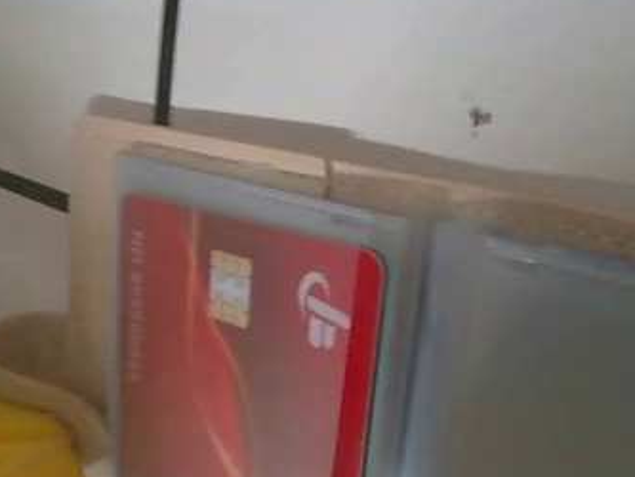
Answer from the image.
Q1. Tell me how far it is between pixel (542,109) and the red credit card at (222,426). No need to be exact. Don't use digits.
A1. seven centimetres

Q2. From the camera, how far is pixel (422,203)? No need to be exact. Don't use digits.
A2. ten centimetres

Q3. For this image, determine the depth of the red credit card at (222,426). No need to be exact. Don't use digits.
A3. twelve centimetres

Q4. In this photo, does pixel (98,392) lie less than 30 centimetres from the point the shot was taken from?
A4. yes

